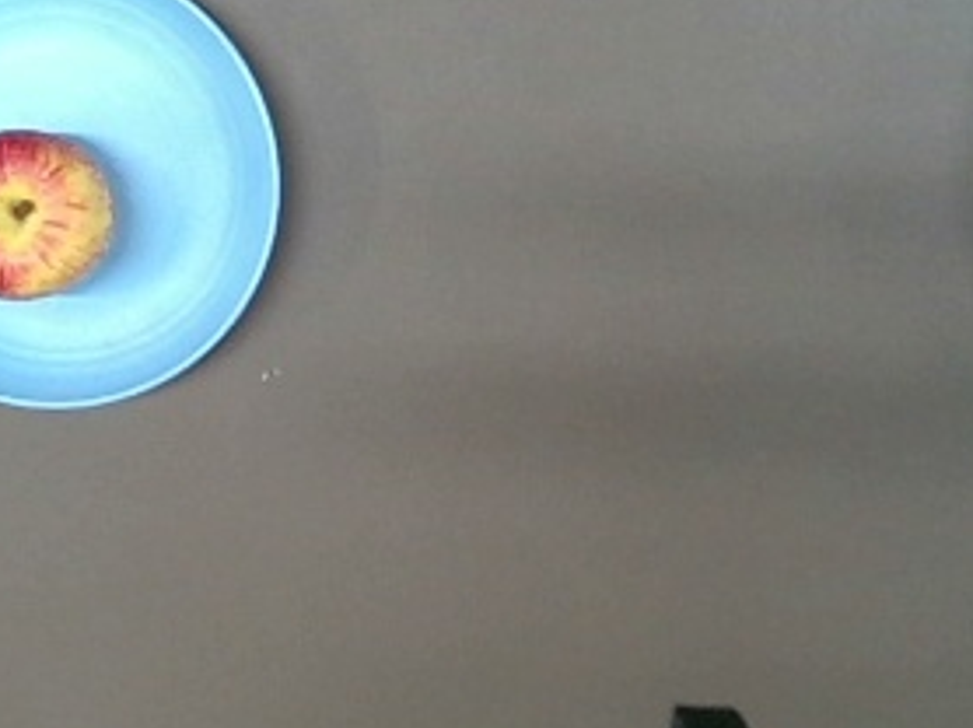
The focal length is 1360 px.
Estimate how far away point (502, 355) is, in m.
0.625
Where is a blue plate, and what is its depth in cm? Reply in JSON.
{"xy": [40, 36], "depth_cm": 59.1}
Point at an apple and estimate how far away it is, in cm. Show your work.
Position in the image: (22, 201)
Edge pixels: (22, 131), (22, 299)
Apparent size = 299 − 131 = 168 px
Actual size ≈ 6.8 cm
Depth = focal length × actual size / apparent size = 1360 × 6.8 / 168 = 55.0 cm
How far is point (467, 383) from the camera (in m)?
0.627
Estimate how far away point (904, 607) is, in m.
0.650
